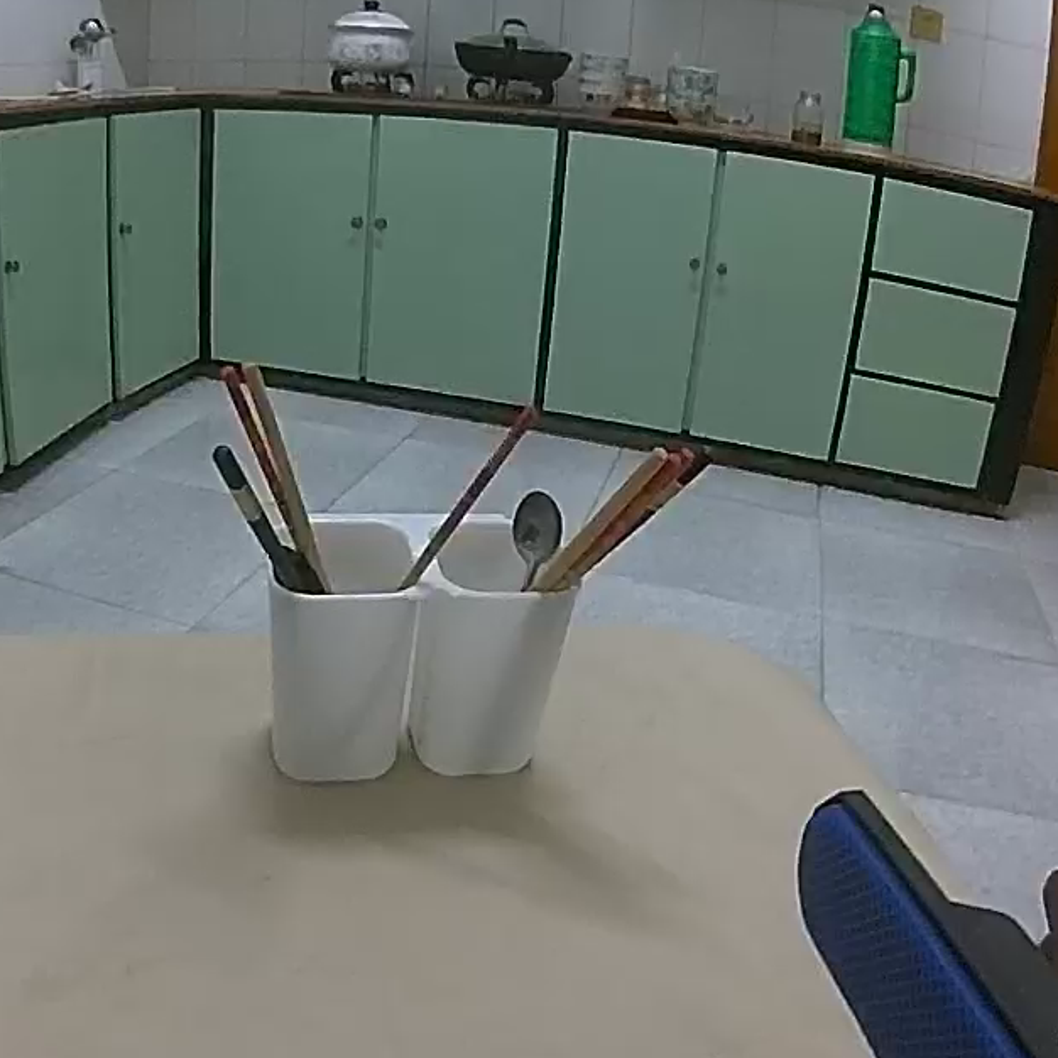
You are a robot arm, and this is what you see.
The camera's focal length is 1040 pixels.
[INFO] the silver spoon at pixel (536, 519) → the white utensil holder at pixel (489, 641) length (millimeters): 82
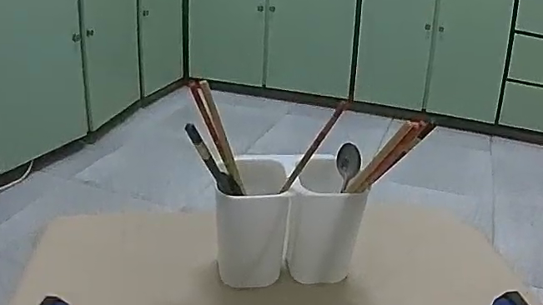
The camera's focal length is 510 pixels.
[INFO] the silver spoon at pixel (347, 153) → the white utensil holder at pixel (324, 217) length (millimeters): 84
